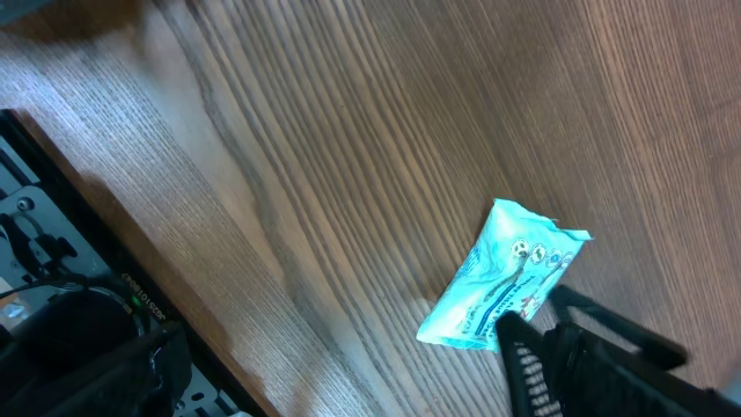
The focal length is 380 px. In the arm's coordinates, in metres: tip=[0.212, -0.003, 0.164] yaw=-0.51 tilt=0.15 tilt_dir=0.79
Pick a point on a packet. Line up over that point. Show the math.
Packet: pixel (498, 278)
Going straight down, the gripper lands at: (359, 179)
Offset right in the image ≈ 0.093 m
Offset up in the image ≈ -0.059 m
Image right, in the arm's axes = (cos(yaw), sin(yaw)) = (cos(-0.51), sin(-0.51)) = (0.873, -0.488)
Image up, in the arm's axes = (-sin(yaw), cos(yaw)) = (0.488, 0.873)
Move = offset right × image right + offset up × image up = 0.093 × (0.873, -0.488) + (-0.059) × (0.488, 0.873) = (0.052, -0.097) m
New position = tip + move = (0.212, -0.003) + (0.052, -0.097) = (0.264, -0.100) m
Length of the move = √(0.052² + (-0.097)²) = 0.110 m
Lined up before moving (within 0.02 m)? 0.110 ≥ 0.02, so no
